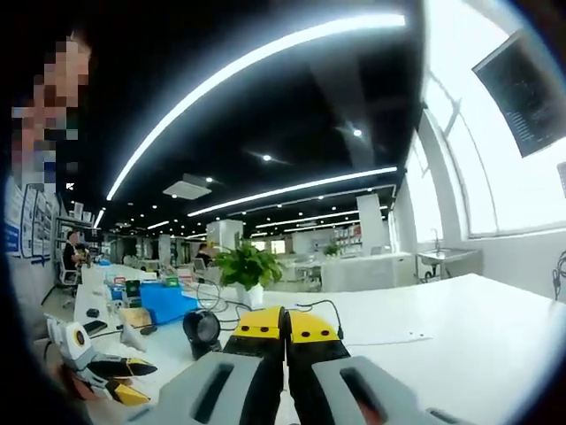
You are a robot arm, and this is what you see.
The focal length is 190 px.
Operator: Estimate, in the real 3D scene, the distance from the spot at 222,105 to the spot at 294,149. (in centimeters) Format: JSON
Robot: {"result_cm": 151.5}
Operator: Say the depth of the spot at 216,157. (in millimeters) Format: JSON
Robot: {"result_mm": 3169}
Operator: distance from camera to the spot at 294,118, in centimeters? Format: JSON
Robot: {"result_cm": 248.3}
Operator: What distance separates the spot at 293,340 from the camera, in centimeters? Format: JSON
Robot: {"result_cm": 7.1}
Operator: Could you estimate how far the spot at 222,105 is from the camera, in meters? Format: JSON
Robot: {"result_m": 2.074}
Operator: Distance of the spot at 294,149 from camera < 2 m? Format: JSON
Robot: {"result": false}
